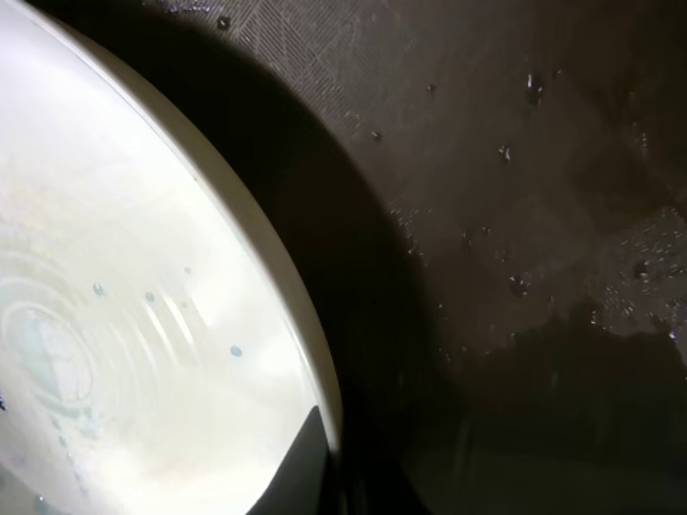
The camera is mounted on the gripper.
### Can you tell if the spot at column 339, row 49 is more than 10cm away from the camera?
No

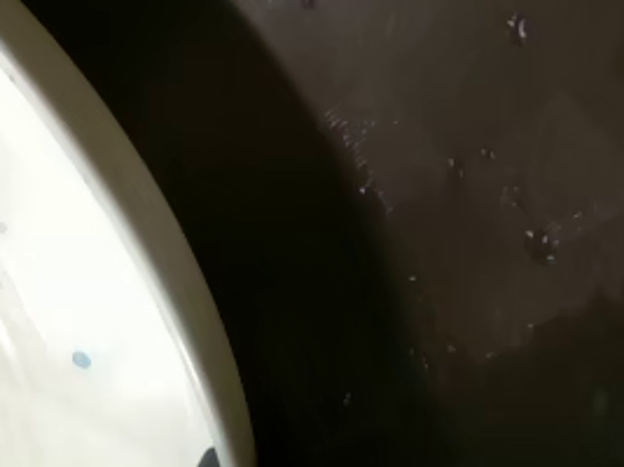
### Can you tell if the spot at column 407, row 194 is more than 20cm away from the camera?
No

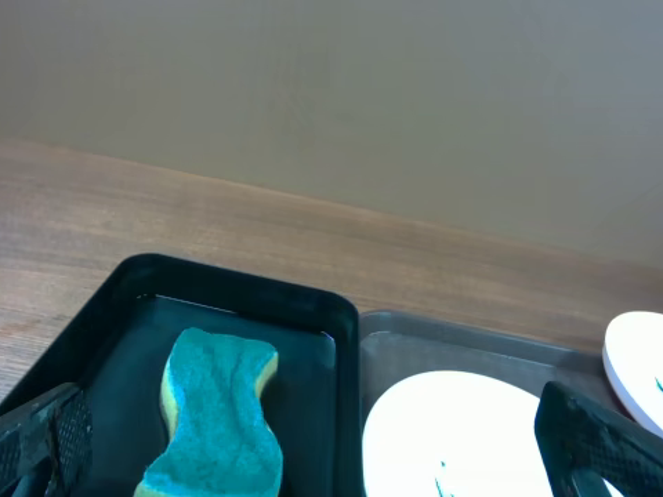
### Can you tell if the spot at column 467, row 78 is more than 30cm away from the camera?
Yes

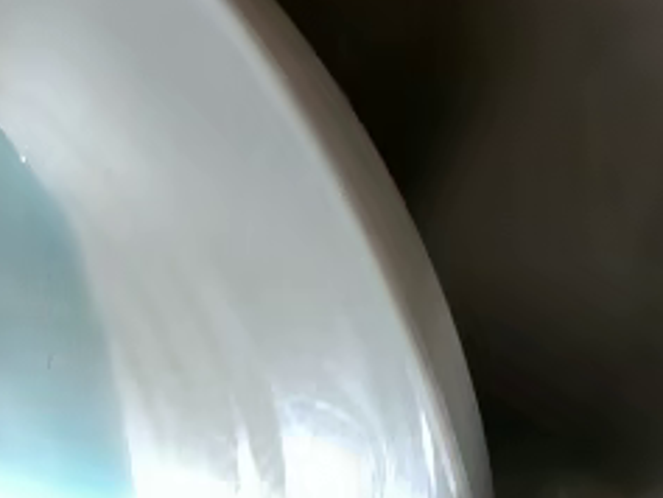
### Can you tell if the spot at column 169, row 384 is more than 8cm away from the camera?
Yes

